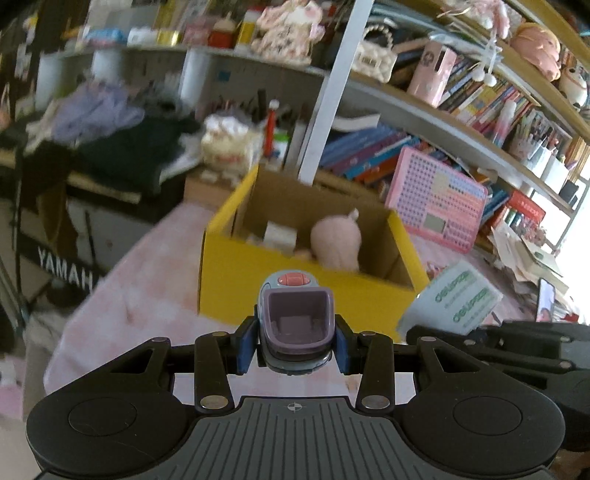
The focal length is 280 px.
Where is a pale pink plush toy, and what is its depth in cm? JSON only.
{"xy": [335, 239], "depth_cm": 39.8}
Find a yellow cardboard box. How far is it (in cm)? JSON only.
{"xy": [371, 299], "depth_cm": 26.5}
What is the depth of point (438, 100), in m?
0.54
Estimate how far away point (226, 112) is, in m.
0.65
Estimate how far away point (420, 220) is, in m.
0.69
